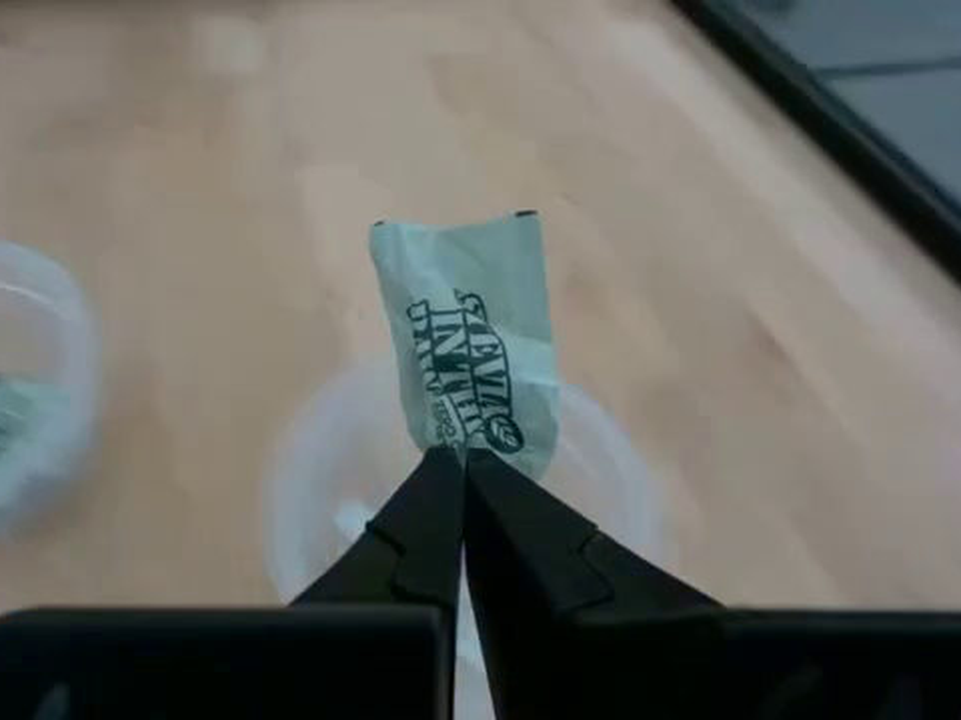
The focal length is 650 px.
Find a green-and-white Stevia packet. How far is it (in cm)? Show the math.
Position in the image: (459, 273)
Edge pixels: (398, 357), (551, 339)
Size in the image = √((551 - 398)² + (357 - 339)²) = 154 px
Real size ≈ 2.8 cm
Depth = focal length · real size / size in the image = 650 · 2.8 / 154 = 11.8 cm
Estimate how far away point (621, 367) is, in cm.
27.1
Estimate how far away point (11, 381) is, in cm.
23.5
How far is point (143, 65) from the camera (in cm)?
37.9
